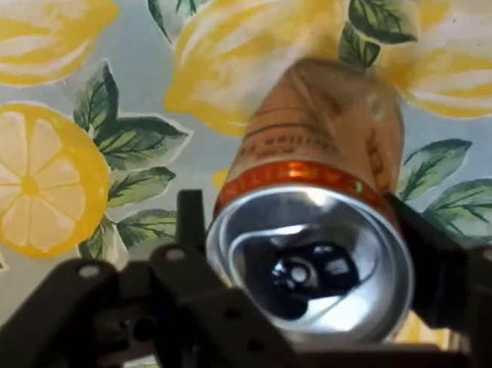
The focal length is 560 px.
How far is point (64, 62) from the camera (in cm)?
26.7
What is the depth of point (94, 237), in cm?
29.4
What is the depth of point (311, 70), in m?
0.245
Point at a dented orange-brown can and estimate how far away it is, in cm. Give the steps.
Pixel: (306, 246)
Endpoints: (215, 210), (384, 199)
Size in pixels = sqrt((384 - 215)**2 + (210 - 199)**2) = 169 px
True size ~ 4.3 cm
Distance = focal length * true size / size in pixels = 560 * 4.3 / 169 = 14.2 cm
